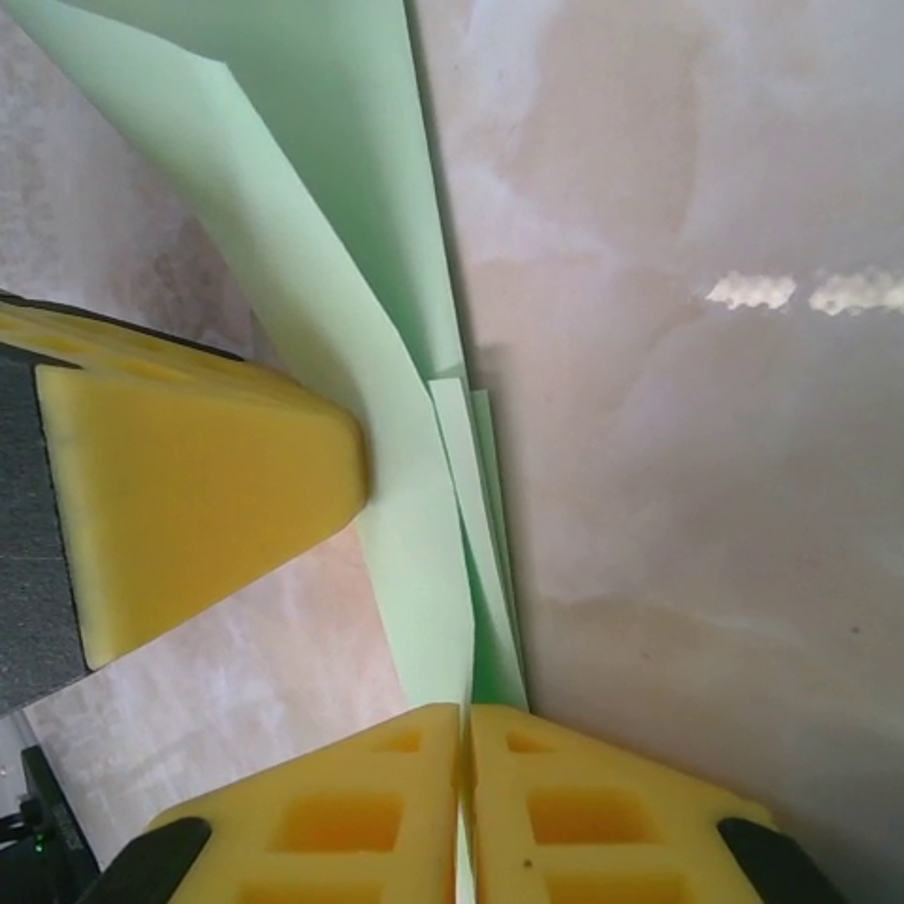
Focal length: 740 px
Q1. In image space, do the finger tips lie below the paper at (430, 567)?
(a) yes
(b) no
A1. a

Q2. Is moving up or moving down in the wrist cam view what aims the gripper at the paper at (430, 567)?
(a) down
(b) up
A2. b

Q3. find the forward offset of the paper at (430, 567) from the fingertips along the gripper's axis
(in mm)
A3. 11mm

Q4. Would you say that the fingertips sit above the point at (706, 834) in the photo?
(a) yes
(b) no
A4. a

